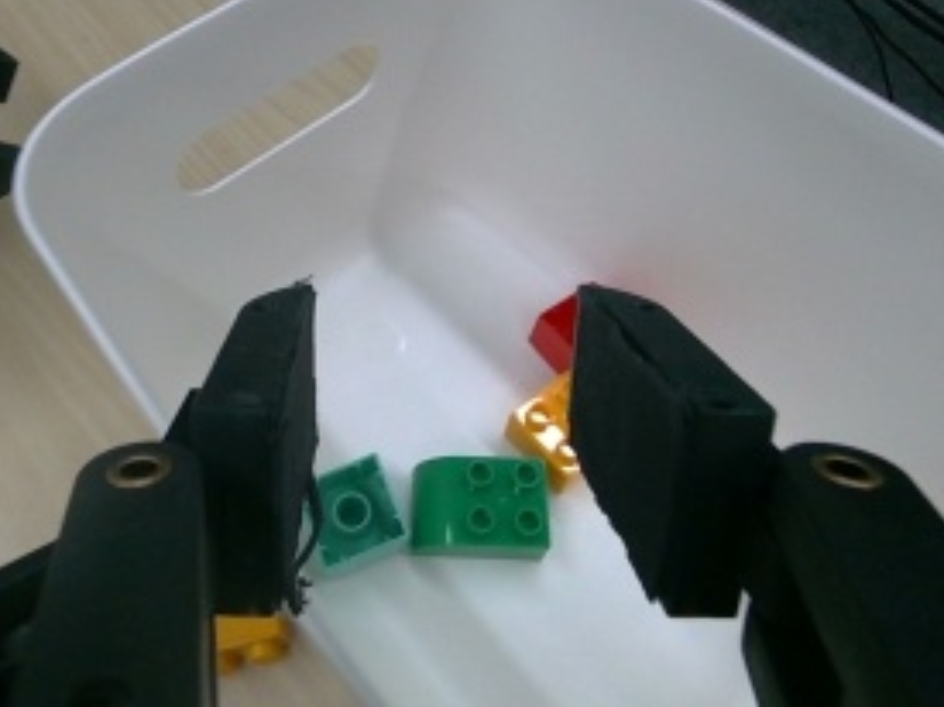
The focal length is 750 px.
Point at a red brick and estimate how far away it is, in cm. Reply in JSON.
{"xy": [554, 334], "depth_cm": 29.1}
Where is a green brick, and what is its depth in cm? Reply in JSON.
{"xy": [482, 506], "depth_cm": 25.6}
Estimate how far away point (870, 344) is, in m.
0.226
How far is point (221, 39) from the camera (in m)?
0.212
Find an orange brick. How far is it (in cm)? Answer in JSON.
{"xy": [540, 427], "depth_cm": 27.2}
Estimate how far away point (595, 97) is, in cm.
25.6
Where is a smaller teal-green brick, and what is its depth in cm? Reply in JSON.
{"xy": [358, 516], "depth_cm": 26.0}
